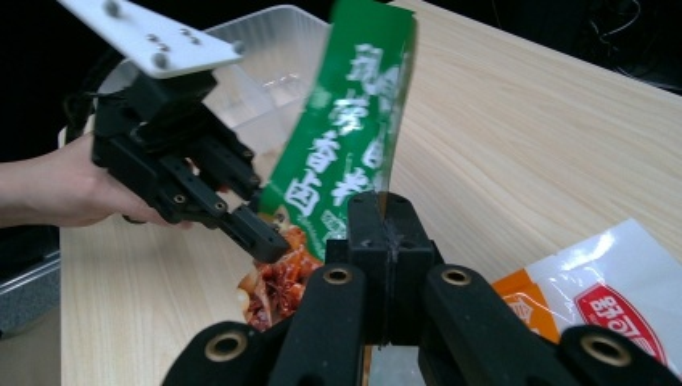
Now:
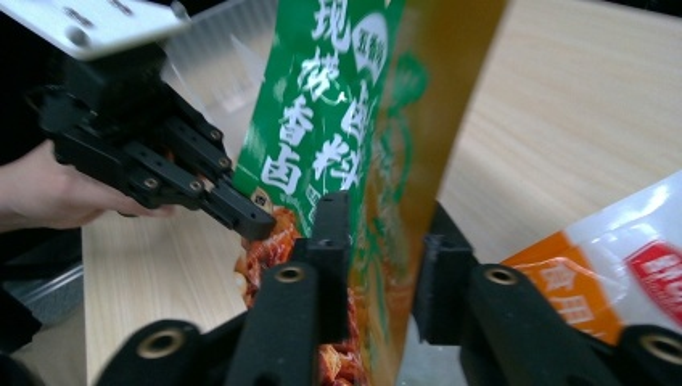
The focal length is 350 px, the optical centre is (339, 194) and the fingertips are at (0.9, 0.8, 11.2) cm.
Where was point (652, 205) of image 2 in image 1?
[598, 250]
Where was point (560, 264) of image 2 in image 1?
[520, 300]
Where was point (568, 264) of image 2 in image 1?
[527, 300]
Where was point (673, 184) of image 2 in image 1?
[616, 233]
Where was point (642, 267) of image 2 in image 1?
[588, 306]
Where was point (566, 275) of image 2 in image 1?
[525, 310]
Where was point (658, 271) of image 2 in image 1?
[600, 310]
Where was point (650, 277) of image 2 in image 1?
[594, 315]
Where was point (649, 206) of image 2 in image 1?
[595, 252]
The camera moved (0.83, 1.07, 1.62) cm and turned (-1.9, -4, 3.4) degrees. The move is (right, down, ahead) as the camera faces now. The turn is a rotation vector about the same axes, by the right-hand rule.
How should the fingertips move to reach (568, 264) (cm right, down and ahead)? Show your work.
Match in image 1: (527, 300)
Lens distortion: small
Corrected for the turn = (527, 300) rotated by (1.9, 4, -3.4) degrees = (564, 279)
Parallax in y = 279 − 264 = 15 px
Pixels from centre = 279 − 194 = 85 px
Depth = (focal length × move down − pixels from centre × move ahead) ÷ parallax = (350 × 1.07 − 85 × 1.62) ÷ 15 = (374.5 − 137.7) ÷ 15 = 236.8 ÷ 15 = 15.8 cm
Right of the camera = (x − centre x) × depth ÷ focal length = (568 − 339) × 15.8 ÷ 350 = 10.3 cm
Down from the camera = (y − centre y) × depth ÷ focal length = (264 − 194) × 15.8 ÷ 350 = 3.2 cm
From the fingertips = (right, down, depth) − fingertips = (10.3, 3.2, 15.8) − (0.9, 0.8, 11.2) = (9.4, 2.4, 4.6) cm
Between the fingers? no
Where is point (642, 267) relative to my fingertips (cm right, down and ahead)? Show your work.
Match in image 1: (588, 306)
Lens distortion: small
Corrected for the turn = (588, 306) rotated by (1.9, 4, -3.4) degrees = (630, 283)
Parallax in y = 283 − 267 = 16 px
Pixels from centre = 283 − 194 = 89 px
Depth = (focal length × move down − pixels from centre × move ahead) ÷ parallax = (350 × 1.07 − 89 × 1.62) ÷ 16 = (374.5 − 144.18) ÷ 16 = 230.32 ÷ 16 = 14.4 cm
Right of the camera ≈ 12.6 cm
Down from the camera ≈ 3.1 cm
From the fingertips = (right, down, depth) − fingertips = (12.6, 3.1, 14.4) − (0.9, 0.8, 11.2) = (11.7, 2.3, 3.2) cm
Between the fingers? no
